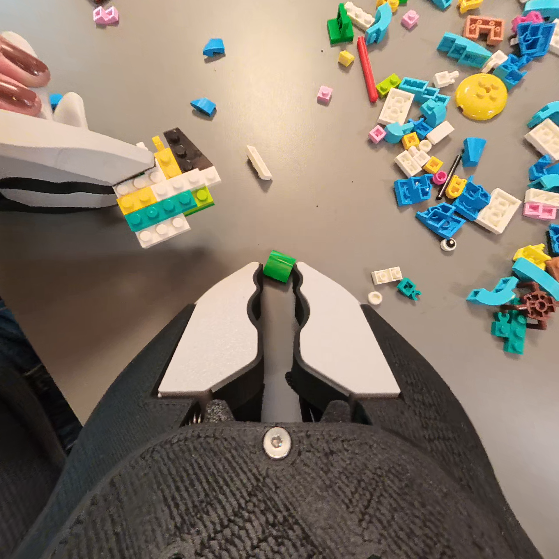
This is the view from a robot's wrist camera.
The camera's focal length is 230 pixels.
Looking at the surface at [25, 422] and the surface at [25, 233], the camera sits closer to the surface at [25, 233].
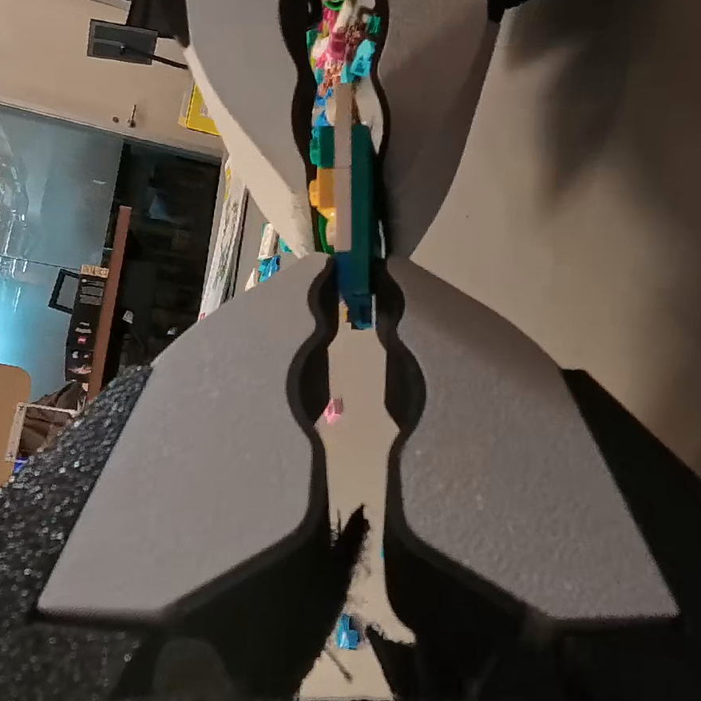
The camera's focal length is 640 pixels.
Looking at the surface at [622, 263] and the surface at [468, 190], the camera sits closer to the surface at [622, 263].
